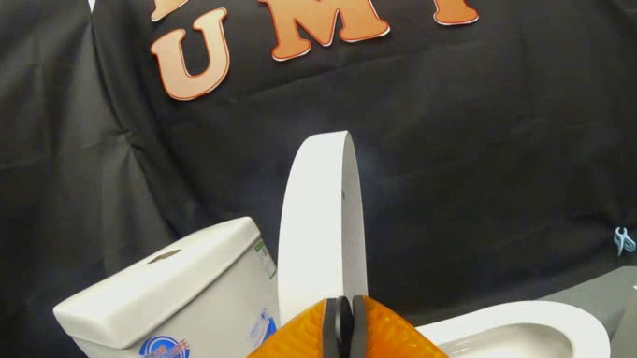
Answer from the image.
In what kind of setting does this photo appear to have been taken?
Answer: A mock bathroom setup.
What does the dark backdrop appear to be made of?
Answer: It appears to be made of fabric or a similar flexible sheet.
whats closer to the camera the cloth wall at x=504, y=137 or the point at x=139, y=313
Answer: The point at x=139, y=313
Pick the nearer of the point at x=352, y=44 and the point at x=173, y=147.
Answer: The point at x=352, y=44
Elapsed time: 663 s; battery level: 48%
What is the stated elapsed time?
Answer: The stated elapsed time is 663 s.
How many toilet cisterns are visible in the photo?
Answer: One cistern.
